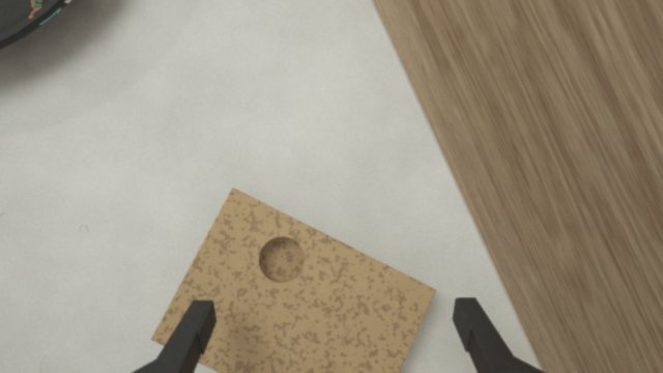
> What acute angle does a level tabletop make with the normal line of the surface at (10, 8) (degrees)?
roughly 90°
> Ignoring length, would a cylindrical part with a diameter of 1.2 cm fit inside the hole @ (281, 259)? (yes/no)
yes
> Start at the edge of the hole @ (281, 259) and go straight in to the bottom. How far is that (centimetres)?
roughly 0.7 cm
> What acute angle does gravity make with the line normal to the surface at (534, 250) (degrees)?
roughly 90°
